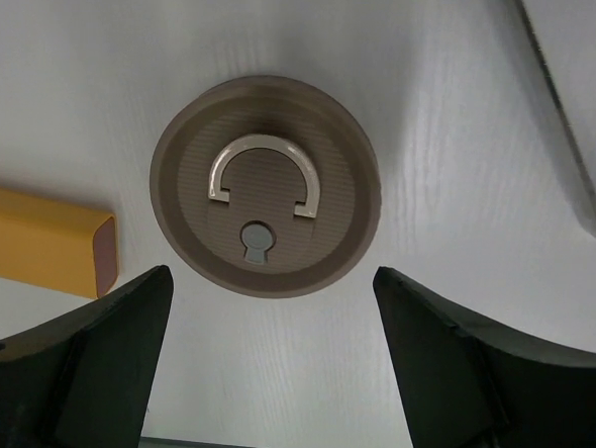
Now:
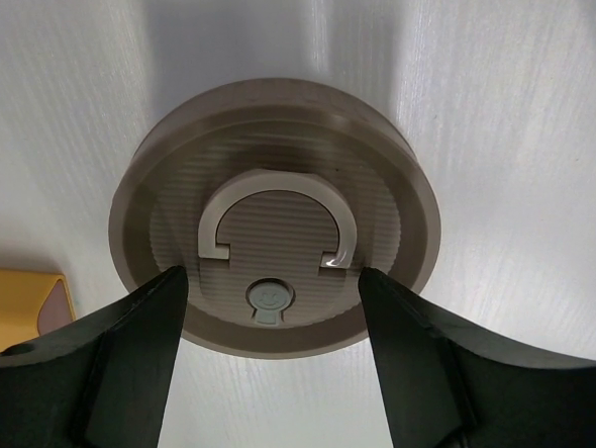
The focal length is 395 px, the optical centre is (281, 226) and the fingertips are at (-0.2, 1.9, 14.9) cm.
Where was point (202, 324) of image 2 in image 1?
[206, 257]
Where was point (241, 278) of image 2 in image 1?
[237, 219]
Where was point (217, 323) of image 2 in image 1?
[218, 259]
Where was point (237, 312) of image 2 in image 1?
[233, 249]
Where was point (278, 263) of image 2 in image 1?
[264, 207]
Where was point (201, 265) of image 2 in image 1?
[209, 205]
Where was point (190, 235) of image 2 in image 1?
[204, 180]
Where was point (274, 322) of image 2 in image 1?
[260, 260]
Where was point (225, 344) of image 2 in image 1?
[222, 278]
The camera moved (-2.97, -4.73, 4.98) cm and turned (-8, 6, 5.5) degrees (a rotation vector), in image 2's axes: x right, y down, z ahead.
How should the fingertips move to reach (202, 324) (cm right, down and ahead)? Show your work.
In image 1: (206, 257)
Lens distortion: small
With the camera's turn undone = (206, 257) rotated by (8, -6, -5.5) degrees = (163, 211)
Disparity in y = 211 − 324 = -113 px
Pixels from centre = 211 − 226 = -15 px
Depth = (focal length × move down − pixels from centre × move ahead) / disparity = (395 × (-4.73) − (-15) × 4.98) / (-113) = (-1868.35 − (-74.7)) / (-113) = -1793.65 / (-113) = 15.9 cm
Right of the camera = (x − centre x) × depth / focal length = (202 − 281) × 15.9 / 395 = -3.2 cm
Down from the camera = (y − centre y) × depth / focal length = (324 − 226) × 15.9 / 395 = 3.9 cm
From the fingertips = (right, down, depth) − fingertips = (-3.2, 3.9, 15.9) − (-0.2, 1.9, 14.9) = (-3.0, 2.0, 1.0) cm
Would closing now pinch that exact spot? no
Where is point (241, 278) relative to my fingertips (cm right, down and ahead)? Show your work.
In image 1: (237, 219)
Lens distortion: small
With the camera's turn undone = (237, 219) rotated by (8, -6, -5.5) degrees = (191, 169)
Disparity in y = 169 − 278 = -109 px
Pixels from centre = 169 − 226 = -57 px
Depth = (focal length × move down − pixels from centre × move ahead) / disparity = (395 × (-4.73) − (-57) × 4.98) / (-109) = (-1868.35 − (-283.86)) / (-109) = -1584.49 / (-109) = 14.5 cm
Right of the camera = (x − centre x) × depth / focal length = (241 − 281) × 14.5 / 395 = -1.5 cm
Down from the camera = (y − centre y) × depth / focal length = (278 − 226) × 14.5 / 395 = 1.9 cm
From the fingertips = (right, down, depth) − fingertips = (-1.5, 1.9, 14.5) − (-0.2, 1.9, 14.9) = (-1.3, 0.0, -0.4) cm
Would closing now pinch that exact spot? yes
